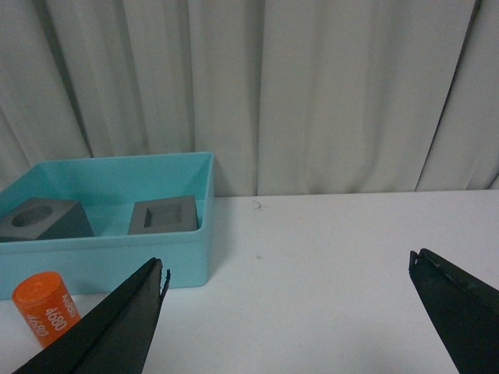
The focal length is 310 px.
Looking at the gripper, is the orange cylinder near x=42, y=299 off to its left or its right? left
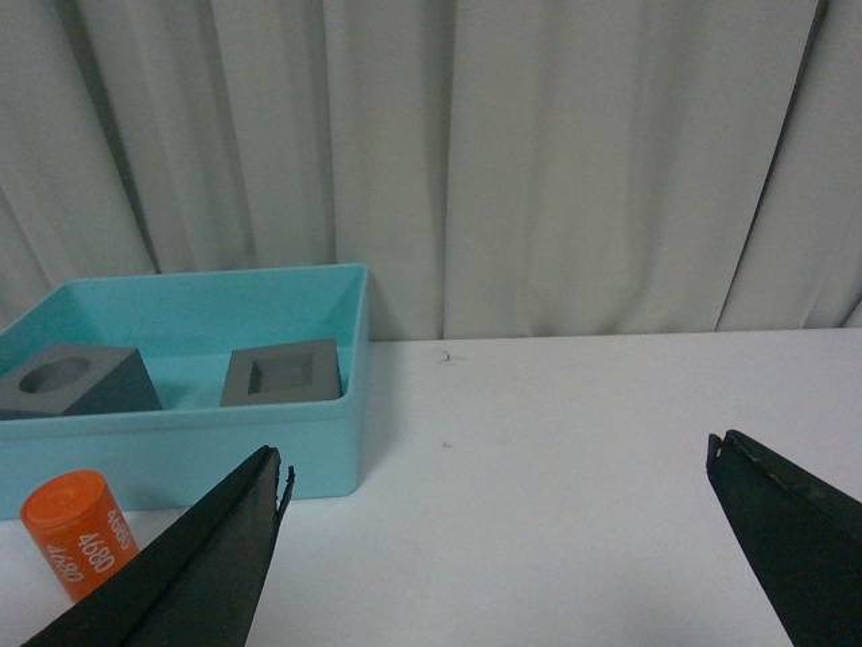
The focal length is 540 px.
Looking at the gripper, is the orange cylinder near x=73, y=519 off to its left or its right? left
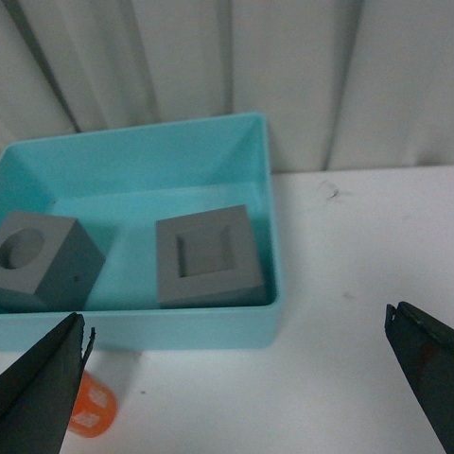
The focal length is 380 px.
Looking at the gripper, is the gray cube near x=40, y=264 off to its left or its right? left
